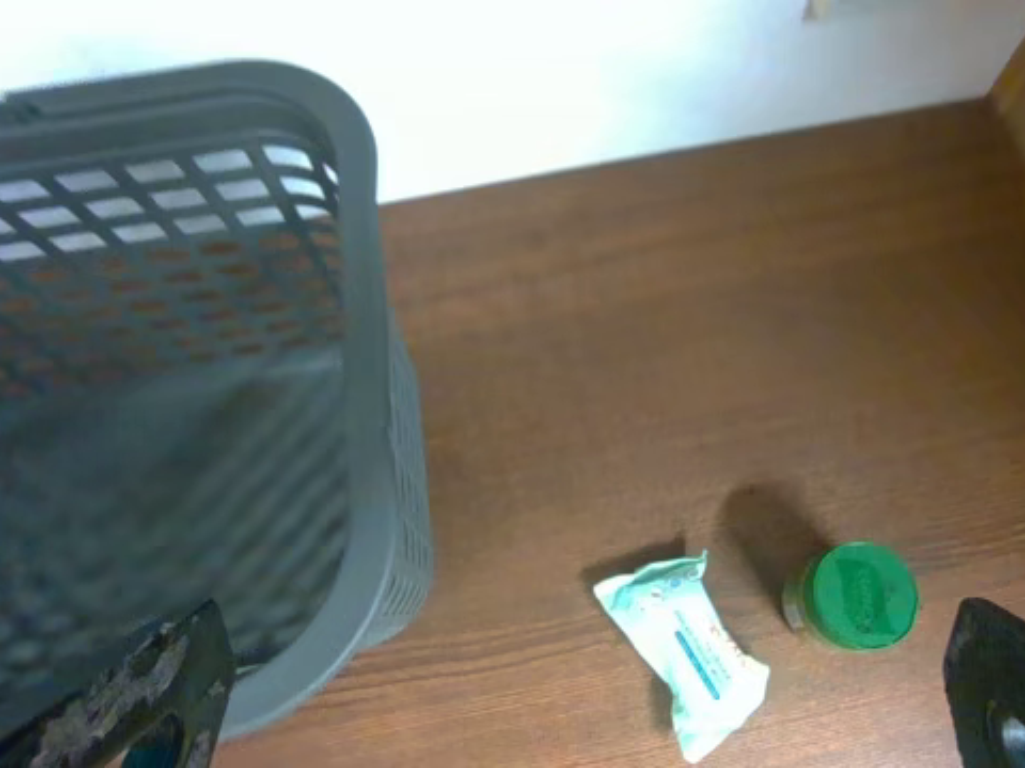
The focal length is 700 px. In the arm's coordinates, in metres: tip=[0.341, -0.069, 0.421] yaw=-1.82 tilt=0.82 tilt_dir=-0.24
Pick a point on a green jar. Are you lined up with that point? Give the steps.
Green jar: pixel (848, 600)
Going straight down, the gripper lands at: (597, 664)
Error right in the picture ≈ 0.156 m
Error up in the picture ≈ 0.038 m
Picture right, in the arm's axes = (cos(yaw), sin(yaw)) = (cos(-1.82), sin(-1.82)) = (-0.247, -0.969)
Picture up, in the arm's axes = (-sin(yaw), cos(yaw)) = (0.969, -0.247)
Move = error right · picture right + error up · picture up = 0.156 · (-0.247, -0.969) + 0.038 · (0.969, -0.247) = (-0.002, -0.161) m
Goal = tip + move = (0.341, -0.069) + (-0.002, -0.161) = (0.339, -0.230) m
Length of the move = √((-0.002)² + (-0.161)²) = 0.161 m
Lined up (within 0.02 m)? 0.161 ≥ 0.02, so no
